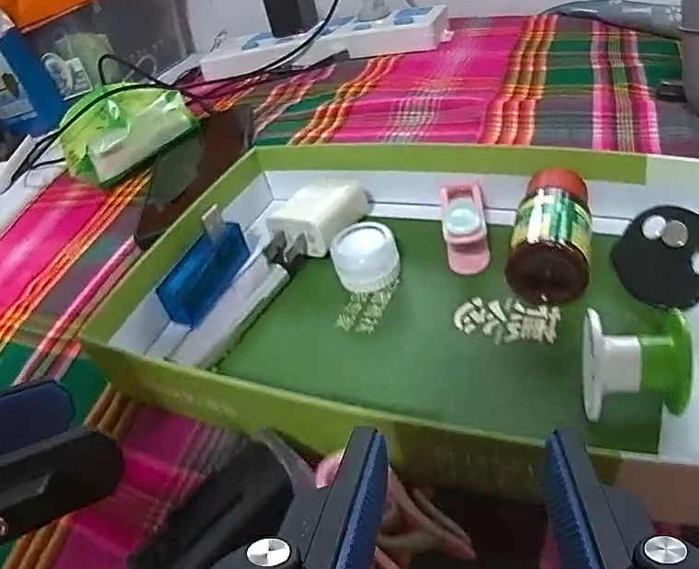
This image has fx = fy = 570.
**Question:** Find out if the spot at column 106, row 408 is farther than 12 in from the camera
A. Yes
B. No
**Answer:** B. No

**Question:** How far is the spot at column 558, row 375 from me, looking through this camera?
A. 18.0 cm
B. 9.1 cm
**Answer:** A. 18.0 cm

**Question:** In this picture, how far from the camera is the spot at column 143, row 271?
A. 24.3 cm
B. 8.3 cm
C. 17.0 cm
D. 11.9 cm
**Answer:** A. 24.3 cm

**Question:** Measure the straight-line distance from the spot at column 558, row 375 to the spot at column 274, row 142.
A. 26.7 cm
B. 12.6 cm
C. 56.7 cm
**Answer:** A. 26.7 cm

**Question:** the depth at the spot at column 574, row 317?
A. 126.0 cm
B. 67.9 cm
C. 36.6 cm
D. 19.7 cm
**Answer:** D. 19.7 cm

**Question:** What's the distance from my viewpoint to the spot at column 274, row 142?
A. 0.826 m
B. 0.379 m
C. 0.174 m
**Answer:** B. 0.379 m

